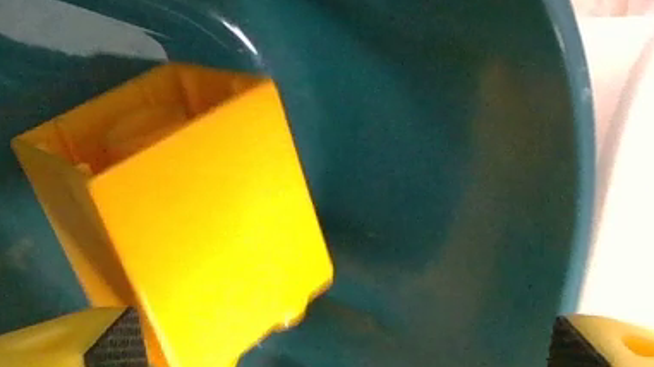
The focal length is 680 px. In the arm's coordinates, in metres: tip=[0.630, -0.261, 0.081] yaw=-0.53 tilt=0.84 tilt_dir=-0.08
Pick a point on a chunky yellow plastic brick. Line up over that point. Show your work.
Chunky yellow plastic brick: pixel (191, 222)
Going straight down, the gripper lands at: (263, 303)
Offset right in the image ≈ -0.013 m
Offset up in the image ≈ 0.016 m
Image right, in the arm's axes = (cos(yaw), sin(yaw)) = (cos(-0.53), sin(-0.53)) = (0.863, -0.506)
Image up, in the arm's axes = (-sin(yaw), cos(yaw)) = (0.506, 0.863)
Move = offset right × image right + offset up × image up = -0.013 × (0.863, -0.506) + 0.016 × (0.506, 0.863) = (-0.003, 0.020) m
Target = tip + move = (0.630, -0.261) + (-0.003, 0.020) = (0.627, -0.241) m
Length of the move = √((-0.003)² + 0.020²) = 0.02022 m
Lined up already (within 0.02 m)? 0.02022 ≥ 0.02, so no
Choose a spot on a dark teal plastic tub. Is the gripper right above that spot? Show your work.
Dark teal plastic tub: pixel (474, 24)
Going straight down, the gripper lands at: (263, 303)
Offset right in the image ≈ 0.024 m
Offset up in the image ≈ 0.044 m
Image right, in the arm's axes = (cos(yaw), sin(yaw)) = (cos(-0.53), sin(-0.53)) = (0.863, -0.506)
Image up, in the arm's axes = (-sin(yaw), cos(yaw)) = (0.506, 0.863)
Move = offset right × image right + offset up × image up = 0.024 × (0.863, -0.506) + 0.044 × (0.506, 0.863) = (0.043, 0.026) m
Target = tip + move = (0.630, -0.261) + (0.043, 0.026) = (0.673, -0.235) m
Length of the move = √(0.043² + 0.026²) = 0.050 m
Lined up (within 0.02 m)? 0.050 ≥ 0.02, so no
